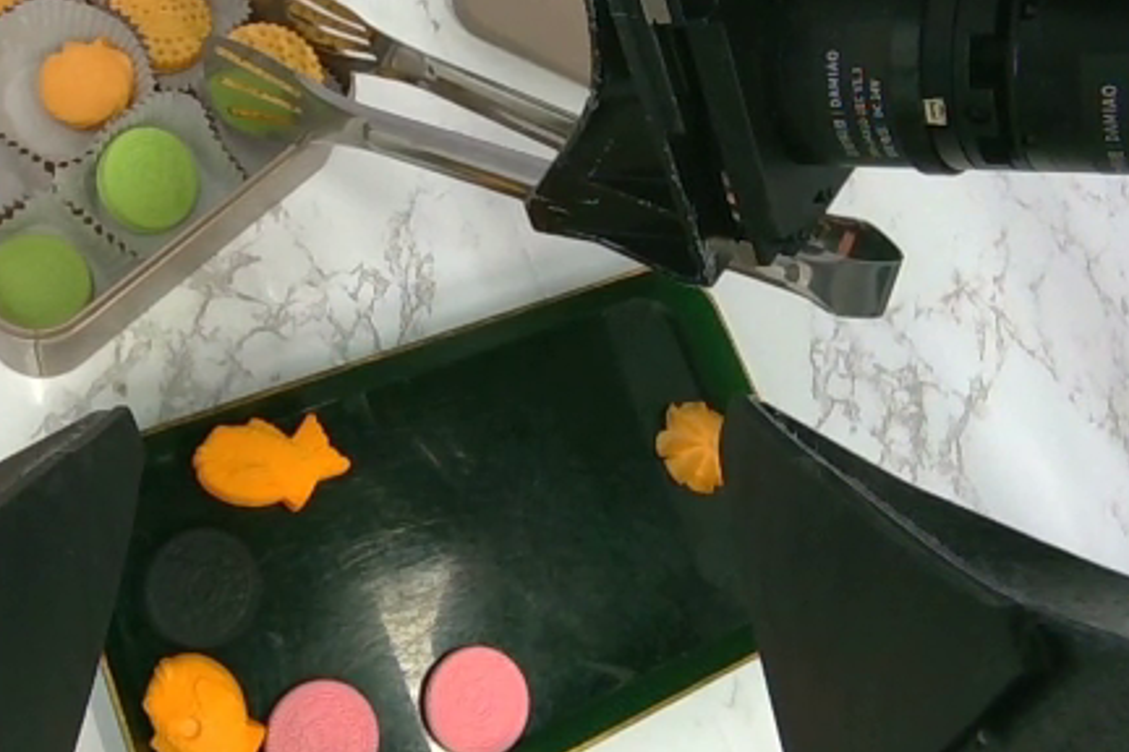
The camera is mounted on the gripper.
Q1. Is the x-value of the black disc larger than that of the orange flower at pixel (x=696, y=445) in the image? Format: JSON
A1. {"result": "no"}

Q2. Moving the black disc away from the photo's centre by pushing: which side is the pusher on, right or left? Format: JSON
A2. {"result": "right"}

